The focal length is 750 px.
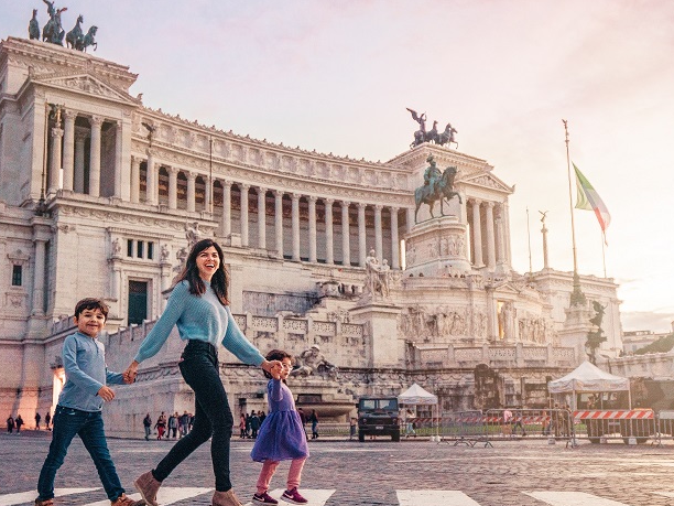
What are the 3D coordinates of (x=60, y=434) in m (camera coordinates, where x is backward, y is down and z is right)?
(-6.35, 1.56, -2.38)

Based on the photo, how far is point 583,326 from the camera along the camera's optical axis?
43025 millimetres

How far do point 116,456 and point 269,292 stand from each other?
3572cm

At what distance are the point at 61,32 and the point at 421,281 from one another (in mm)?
40747

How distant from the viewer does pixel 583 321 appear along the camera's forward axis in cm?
4348

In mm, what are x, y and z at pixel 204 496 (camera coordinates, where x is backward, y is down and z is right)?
(-7772, 2562, -1397)

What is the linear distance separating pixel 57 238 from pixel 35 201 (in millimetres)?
7088

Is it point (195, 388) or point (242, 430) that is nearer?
point (195, 388)

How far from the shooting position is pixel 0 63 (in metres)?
63.1

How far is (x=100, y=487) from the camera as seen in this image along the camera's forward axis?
892cm

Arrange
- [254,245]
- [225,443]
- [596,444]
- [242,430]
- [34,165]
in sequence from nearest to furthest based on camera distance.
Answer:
[225,443] → [596,444] → [242,430] → [34,165] → [254,245]

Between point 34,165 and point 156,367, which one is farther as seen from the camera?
point 34,165

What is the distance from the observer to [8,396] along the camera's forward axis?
45787mm

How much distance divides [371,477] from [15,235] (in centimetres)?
4399

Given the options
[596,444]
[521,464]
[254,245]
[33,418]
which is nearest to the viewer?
[521,464]

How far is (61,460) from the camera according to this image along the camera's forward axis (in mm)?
6204

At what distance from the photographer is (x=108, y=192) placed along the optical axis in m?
62.9

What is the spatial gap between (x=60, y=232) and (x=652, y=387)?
35.8 m

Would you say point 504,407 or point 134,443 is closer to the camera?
point 134,443

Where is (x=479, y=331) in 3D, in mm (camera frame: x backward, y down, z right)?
(-48491, 5062, 9184)

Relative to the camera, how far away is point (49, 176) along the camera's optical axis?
59.1 metres

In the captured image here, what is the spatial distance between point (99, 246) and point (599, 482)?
43.2 m

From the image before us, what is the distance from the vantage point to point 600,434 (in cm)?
2393
